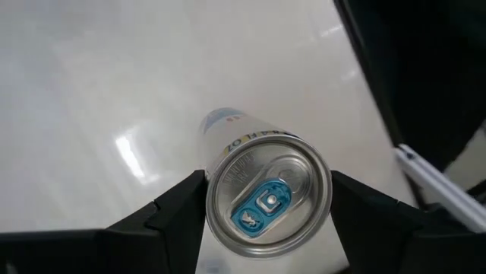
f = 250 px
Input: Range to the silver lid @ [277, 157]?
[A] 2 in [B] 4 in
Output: B
